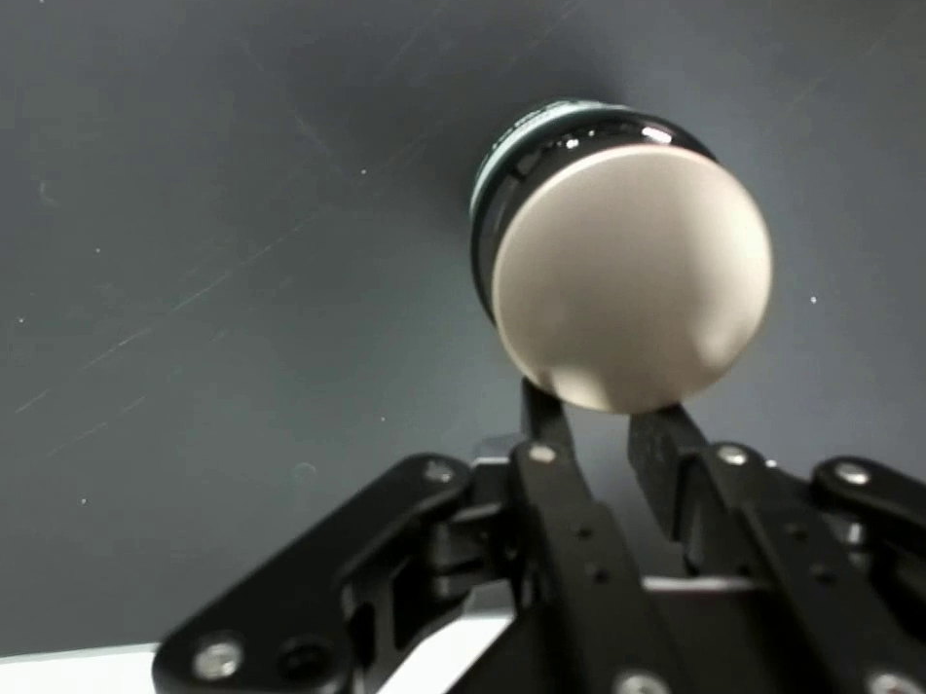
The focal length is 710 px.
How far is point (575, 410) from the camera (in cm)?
27.8
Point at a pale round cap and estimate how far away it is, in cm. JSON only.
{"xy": [633, 272], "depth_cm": 14.2}
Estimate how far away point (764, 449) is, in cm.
28.3
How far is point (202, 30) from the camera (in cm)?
22.8
